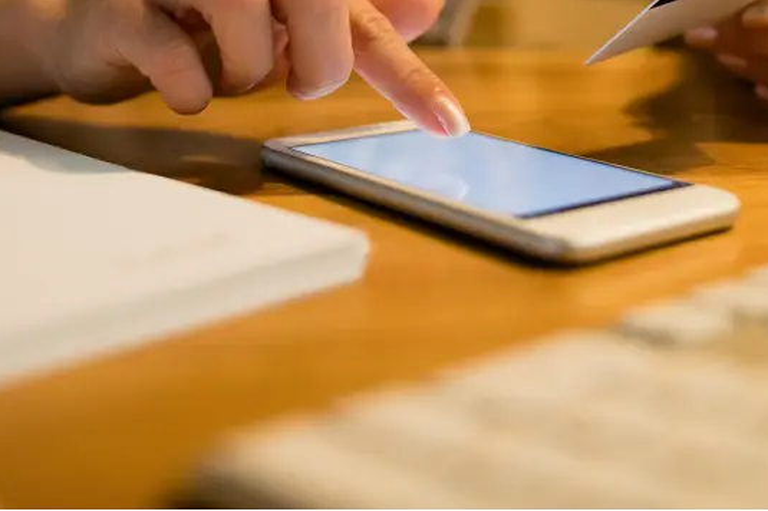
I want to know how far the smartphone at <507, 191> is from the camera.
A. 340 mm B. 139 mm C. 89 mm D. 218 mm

A.

